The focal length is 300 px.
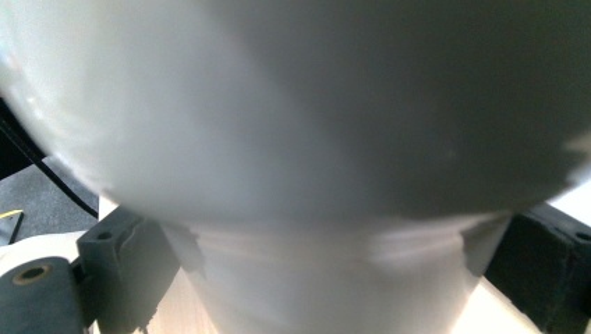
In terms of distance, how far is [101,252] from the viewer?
0.06 metres

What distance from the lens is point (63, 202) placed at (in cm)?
134.5

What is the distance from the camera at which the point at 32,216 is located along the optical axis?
4.224 ft

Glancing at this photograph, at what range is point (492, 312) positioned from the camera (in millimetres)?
155

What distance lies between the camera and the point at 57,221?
1.25 metres

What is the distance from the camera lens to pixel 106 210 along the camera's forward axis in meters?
0.25

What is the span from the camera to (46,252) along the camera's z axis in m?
0.29

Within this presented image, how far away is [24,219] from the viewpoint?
1.28m
